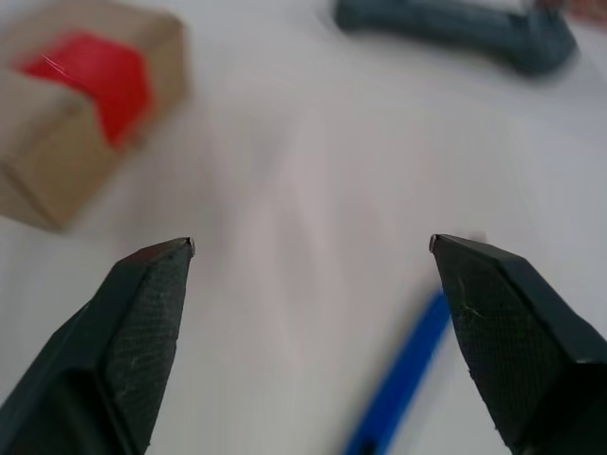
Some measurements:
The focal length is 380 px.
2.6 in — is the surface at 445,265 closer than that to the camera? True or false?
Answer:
False
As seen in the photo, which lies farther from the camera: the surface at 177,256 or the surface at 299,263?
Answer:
The surface at 299,263
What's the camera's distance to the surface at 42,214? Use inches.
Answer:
7.7 in
